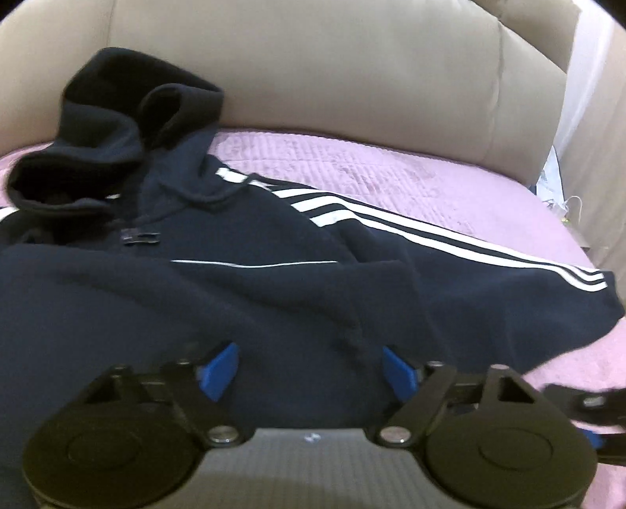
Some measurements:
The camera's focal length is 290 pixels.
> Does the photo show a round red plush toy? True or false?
false
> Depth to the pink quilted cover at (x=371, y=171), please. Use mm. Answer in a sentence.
Its depth is about 381 mm.
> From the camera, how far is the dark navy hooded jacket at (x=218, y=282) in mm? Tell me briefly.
Close to 176 mm.
